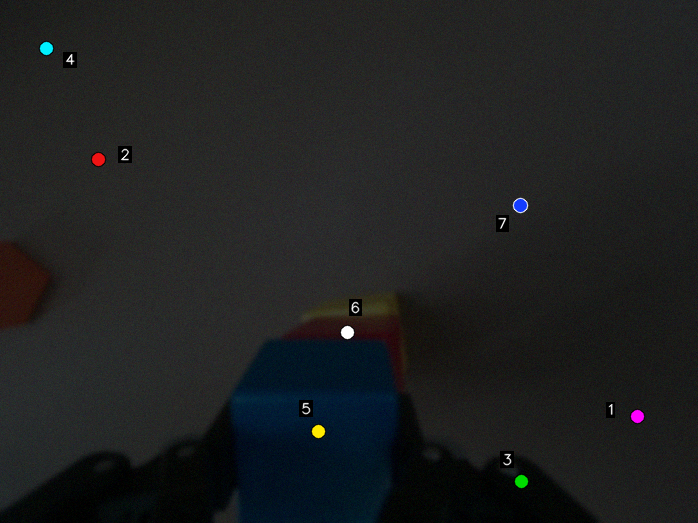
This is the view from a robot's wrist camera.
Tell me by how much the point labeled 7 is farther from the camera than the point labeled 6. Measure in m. 0.063 meters
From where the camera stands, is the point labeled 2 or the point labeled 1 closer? The point labeled 1
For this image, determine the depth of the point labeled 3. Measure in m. 0.101 meters
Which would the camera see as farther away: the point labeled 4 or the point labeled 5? The point labeled 4
